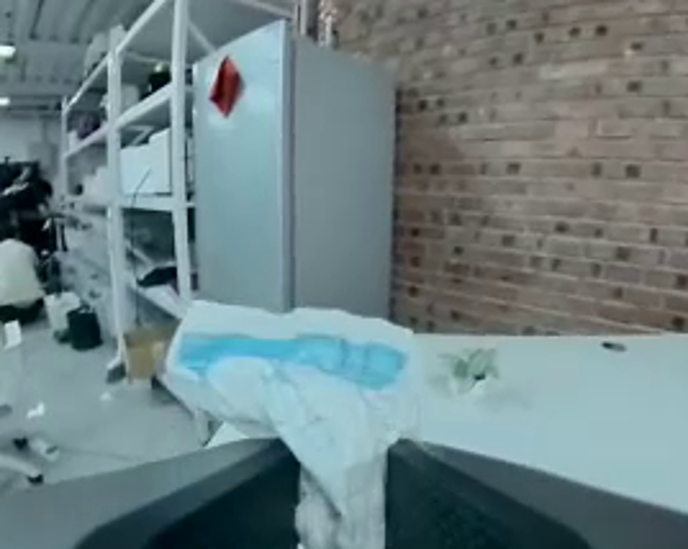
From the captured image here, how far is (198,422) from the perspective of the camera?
1468 mm

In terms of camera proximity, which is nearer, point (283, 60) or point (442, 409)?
point (442, 409)

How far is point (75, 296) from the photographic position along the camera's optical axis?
272.2 cm

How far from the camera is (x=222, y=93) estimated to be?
1060 millimetres

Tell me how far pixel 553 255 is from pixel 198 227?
1.16 metres

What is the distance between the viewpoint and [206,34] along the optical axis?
1620mm

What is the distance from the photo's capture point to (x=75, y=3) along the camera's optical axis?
2768 mm

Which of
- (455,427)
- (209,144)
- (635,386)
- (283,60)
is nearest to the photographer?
(455,427)

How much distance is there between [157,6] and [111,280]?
153.3cm

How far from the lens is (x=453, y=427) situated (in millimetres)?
506

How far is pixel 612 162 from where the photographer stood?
900 millimetres

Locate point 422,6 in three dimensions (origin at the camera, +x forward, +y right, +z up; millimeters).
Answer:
(1187, 279, 952)

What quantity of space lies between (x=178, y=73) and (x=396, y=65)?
0.79m

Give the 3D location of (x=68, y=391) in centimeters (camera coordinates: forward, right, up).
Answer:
(182.7, -149.7, -65.2)

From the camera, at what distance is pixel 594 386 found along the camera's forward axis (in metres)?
0.58

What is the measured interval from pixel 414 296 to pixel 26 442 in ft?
5.63

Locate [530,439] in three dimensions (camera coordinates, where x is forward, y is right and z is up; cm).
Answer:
(46.5, 24.4, -22.1)

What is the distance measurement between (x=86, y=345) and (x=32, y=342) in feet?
1.67

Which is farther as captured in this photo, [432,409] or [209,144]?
[209,144]

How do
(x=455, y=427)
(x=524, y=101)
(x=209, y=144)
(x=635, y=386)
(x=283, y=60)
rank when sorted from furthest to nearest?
(x=209, y=144), (x=524, y=101), (x=283, y=60), (x=635, y=386), (x=455, y=427)

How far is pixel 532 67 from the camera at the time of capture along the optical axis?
0.99 m

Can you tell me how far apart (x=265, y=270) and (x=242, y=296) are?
0.523 feet

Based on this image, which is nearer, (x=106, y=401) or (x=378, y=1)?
(x=378, y=1)
